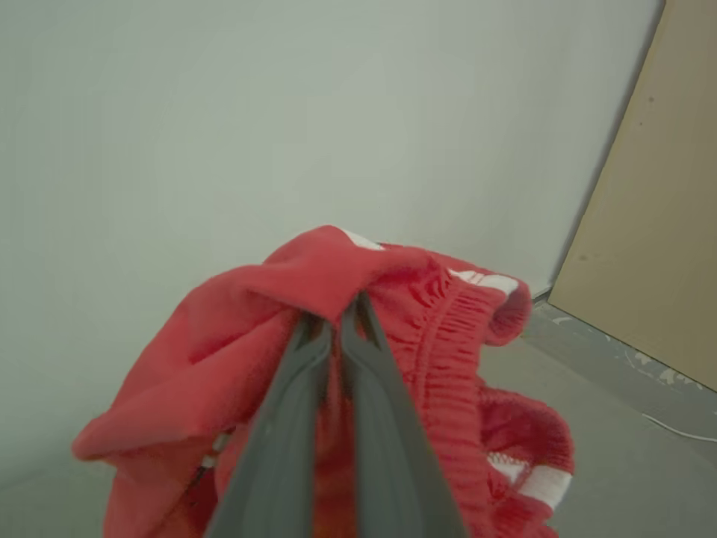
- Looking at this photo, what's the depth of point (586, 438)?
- 45.2 cm.
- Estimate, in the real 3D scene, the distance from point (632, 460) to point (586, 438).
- 5.4 cm.
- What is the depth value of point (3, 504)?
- 26.9 cm.
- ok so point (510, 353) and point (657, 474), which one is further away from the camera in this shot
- Point (510, 353).
